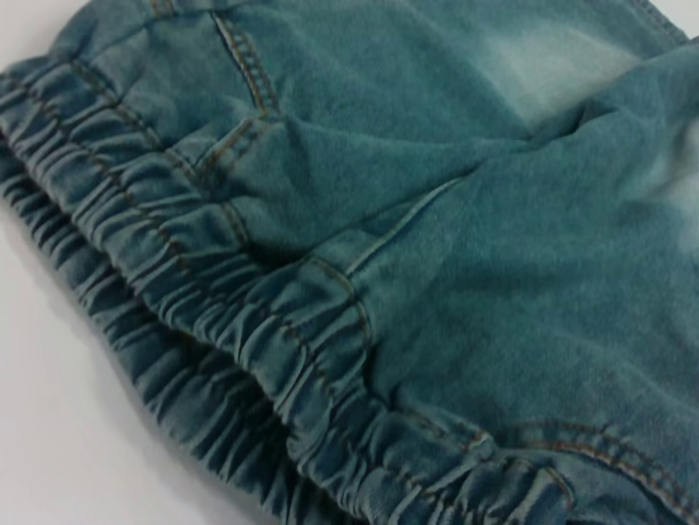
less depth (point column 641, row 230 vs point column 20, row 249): point column 20, row 249
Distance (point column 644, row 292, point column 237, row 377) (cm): 19.5
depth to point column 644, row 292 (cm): 30.3
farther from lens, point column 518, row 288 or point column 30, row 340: point column 518, row 288
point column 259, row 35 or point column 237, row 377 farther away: point column 259, row 35
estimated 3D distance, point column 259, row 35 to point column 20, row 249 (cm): 14.5
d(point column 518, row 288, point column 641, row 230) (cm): 8.5
